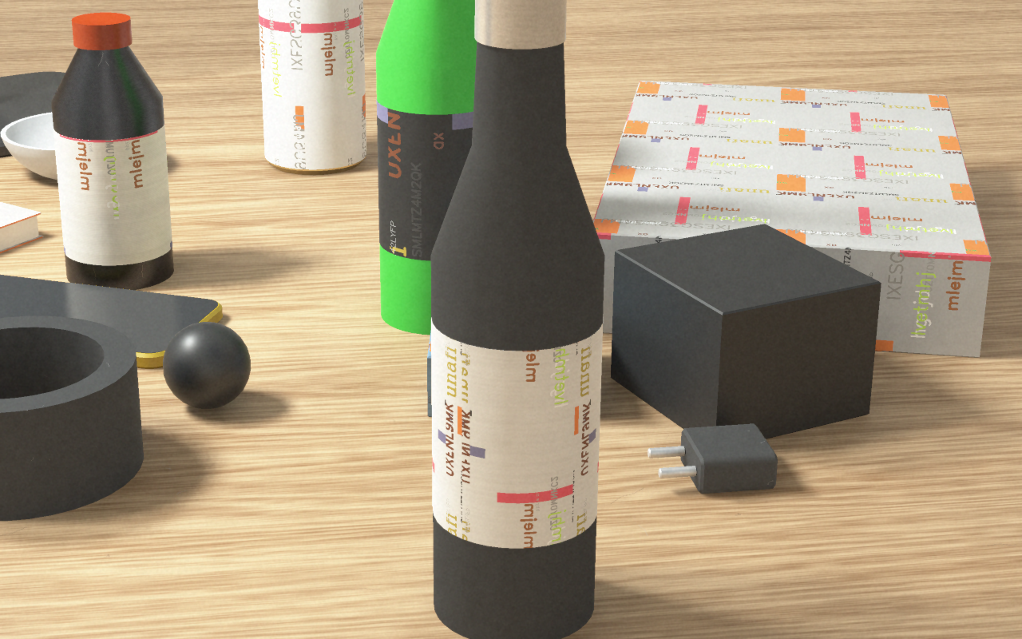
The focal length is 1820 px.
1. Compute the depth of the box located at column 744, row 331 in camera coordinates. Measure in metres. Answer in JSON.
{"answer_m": 0.782}
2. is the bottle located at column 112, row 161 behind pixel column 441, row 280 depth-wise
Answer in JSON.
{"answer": true}
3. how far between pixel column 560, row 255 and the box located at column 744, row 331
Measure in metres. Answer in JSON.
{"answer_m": 0.200}
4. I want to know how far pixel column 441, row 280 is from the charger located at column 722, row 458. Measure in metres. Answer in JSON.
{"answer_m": 0.193}
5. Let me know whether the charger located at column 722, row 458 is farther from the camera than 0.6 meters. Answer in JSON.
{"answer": true}
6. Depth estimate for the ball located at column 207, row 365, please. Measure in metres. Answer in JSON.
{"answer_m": 0.811}
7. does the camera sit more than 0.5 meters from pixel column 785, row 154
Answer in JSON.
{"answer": true}
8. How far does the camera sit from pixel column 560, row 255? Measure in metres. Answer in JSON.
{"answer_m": 0.602}
